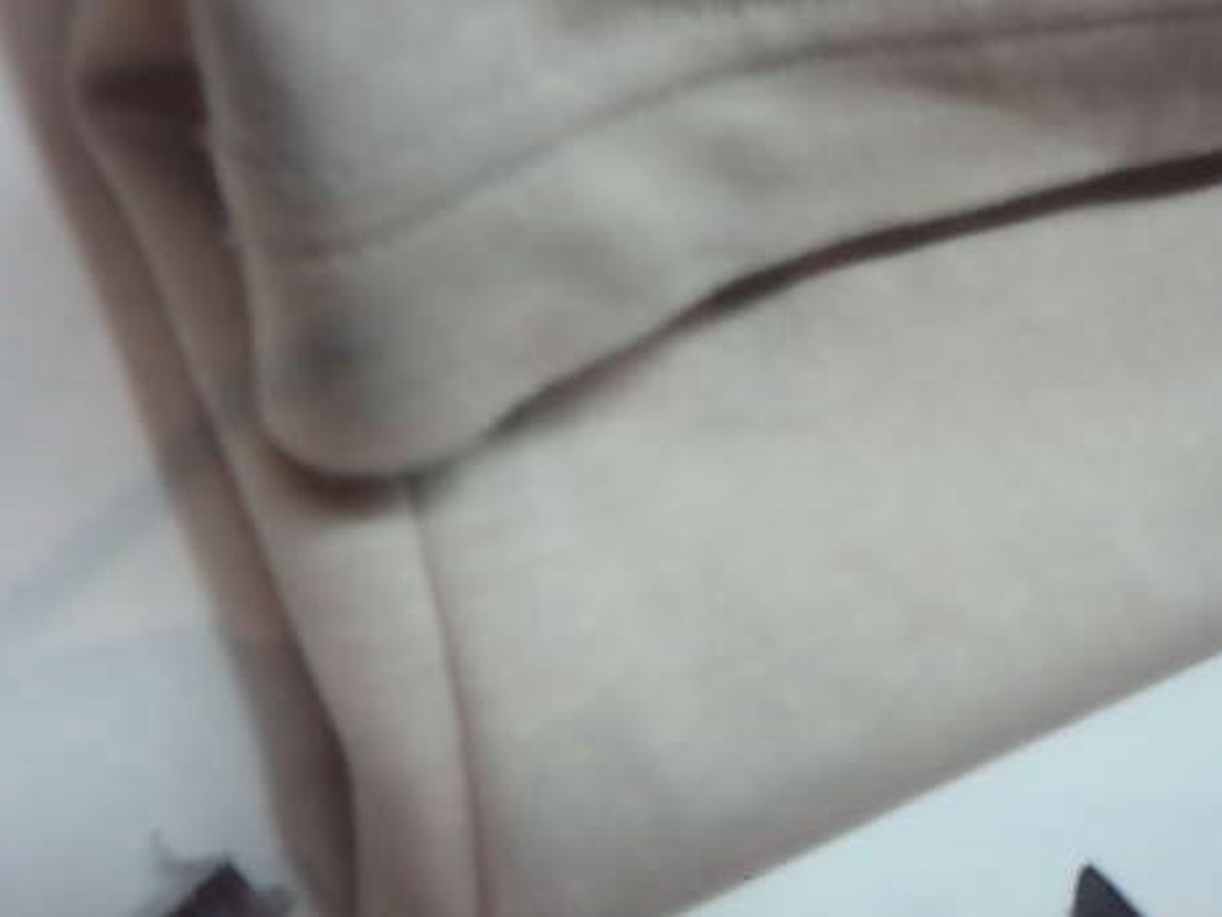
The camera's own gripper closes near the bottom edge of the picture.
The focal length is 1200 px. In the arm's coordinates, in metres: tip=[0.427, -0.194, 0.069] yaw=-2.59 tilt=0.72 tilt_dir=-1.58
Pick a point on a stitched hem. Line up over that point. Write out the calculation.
Stitched hem: at (399, 718)
Spot straight below the gripper: (580, 850)
Error right in the picture: about -0.017 m
Error up in the picture: about 0.013 m
Picture right, in the arm's axes = (cos(yaw), sin(yaw)) = (cos(-2.59), sin(-2.59)) = (-0.852, -0.524)
Picture up, in the arm's axes = (-sin(yaw), cos(yaw)) = (0.524, -0.852)
Move = error right * picture right + error up * picture up = -0.017 * (-0.852, -0.524) + 0.013 * (0.524, -0.852) = (0.021, -0.002) m
Target = tip + move = (0.427, -0.194) + (0.021, -0.002) = (0.448, -0.196) m
Distance to move = sqrt(0.021^2 + (-0.002)^2) = 0.021 m
Lined up before the move (within 0.02 m)? 0.021 >= 0.02, so no
